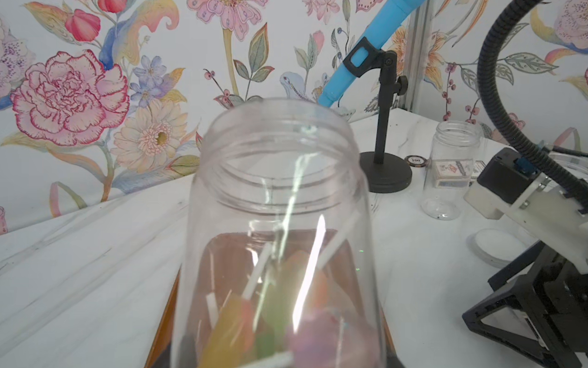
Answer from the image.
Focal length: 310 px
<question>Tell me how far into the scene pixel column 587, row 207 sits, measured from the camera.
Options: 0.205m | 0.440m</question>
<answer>0.205m</answer>
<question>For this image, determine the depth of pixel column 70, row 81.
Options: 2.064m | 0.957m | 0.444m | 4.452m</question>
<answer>0.444m</answer>
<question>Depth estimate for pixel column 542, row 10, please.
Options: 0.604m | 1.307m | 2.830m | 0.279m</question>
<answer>0.604m</answer>
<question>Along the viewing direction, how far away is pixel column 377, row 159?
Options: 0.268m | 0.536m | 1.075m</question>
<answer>0.536m</answer>
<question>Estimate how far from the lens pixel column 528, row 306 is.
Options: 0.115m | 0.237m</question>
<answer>0.237m</answer>
